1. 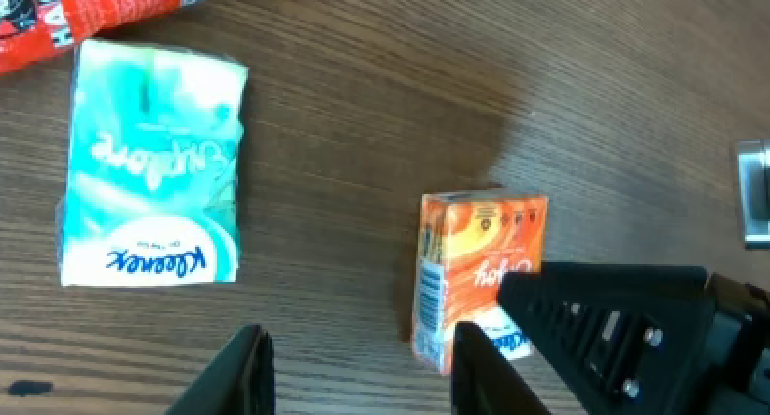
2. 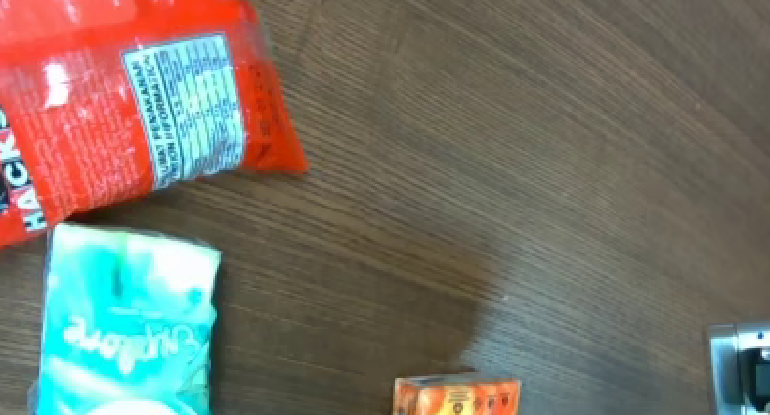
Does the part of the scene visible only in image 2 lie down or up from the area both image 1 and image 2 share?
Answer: Up
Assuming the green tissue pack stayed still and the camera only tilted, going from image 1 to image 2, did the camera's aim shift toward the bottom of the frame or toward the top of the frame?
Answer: Toward the top of the frame
